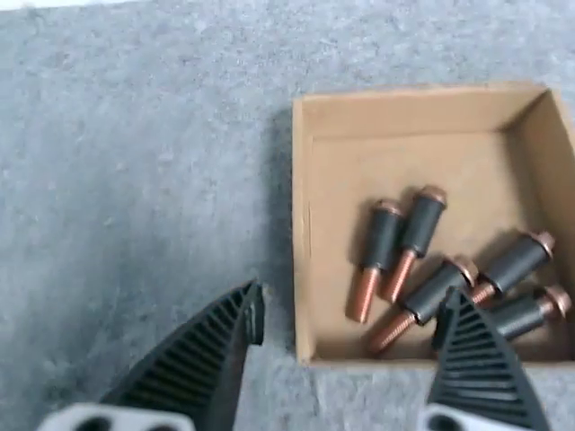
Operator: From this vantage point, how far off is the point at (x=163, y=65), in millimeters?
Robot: about 317 millimeters
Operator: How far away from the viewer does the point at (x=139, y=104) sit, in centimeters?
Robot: about 30 centimeters
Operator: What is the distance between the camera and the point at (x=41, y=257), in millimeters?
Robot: about 254 millimeters
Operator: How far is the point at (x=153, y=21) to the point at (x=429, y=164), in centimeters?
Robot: about 25 centimeters
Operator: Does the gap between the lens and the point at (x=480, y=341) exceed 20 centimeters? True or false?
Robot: false
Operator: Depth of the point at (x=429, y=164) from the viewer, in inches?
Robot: about 10 inches
